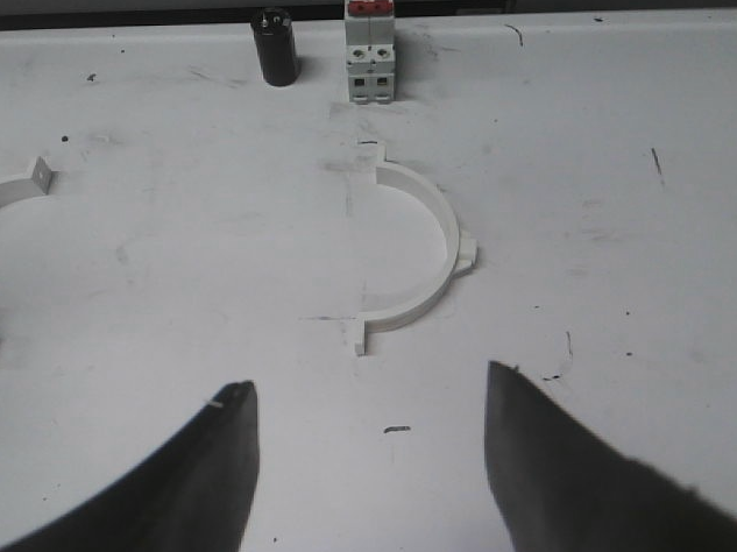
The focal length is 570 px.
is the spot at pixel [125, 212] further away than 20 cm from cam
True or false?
True
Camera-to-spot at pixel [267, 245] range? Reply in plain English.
39.6 cm, roughly.
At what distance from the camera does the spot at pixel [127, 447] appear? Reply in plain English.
Roughly 33.6 cm.
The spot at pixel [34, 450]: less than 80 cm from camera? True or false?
True
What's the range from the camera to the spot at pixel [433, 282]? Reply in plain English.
Roughly 36.8 cm from the viewpoint.
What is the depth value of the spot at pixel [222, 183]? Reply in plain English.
Roughly 42.0 cm.
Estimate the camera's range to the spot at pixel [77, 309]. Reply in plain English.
It's about 37.6 cm away.
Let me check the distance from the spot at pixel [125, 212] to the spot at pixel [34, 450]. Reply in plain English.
Looks like 16.5 cm.
